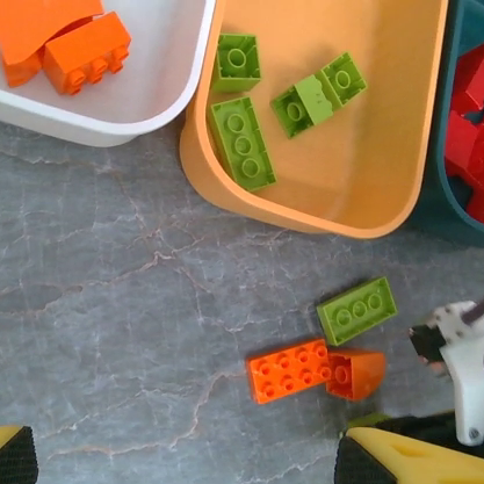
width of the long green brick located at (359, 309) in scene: 1.4 inches
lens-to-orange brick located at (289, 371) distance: 12.9 inches
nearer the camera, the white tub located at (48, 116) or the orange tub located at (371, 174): the white tub
